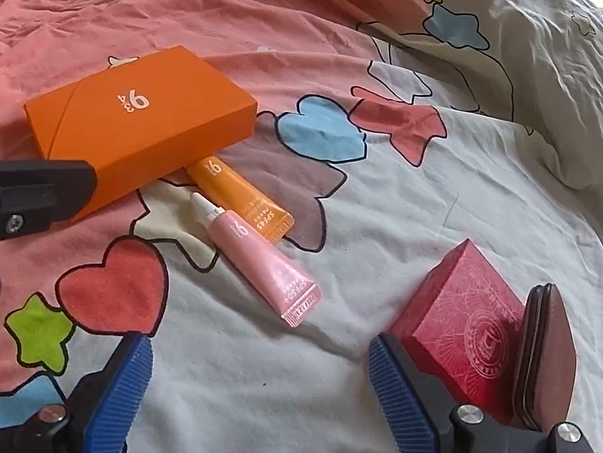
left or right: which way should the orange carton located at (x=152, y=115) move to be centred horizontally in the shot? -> right
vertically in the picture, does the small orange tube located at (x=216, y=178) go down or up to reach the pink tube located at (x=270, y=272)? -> down
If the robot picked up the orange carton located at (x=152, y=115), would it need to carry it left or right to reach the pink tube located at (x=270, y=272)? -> right
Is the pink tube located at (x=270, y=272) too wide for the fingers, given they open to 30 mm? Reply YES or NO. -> NO
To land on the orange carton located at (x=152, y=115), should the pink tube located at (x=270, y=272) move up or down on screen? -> up
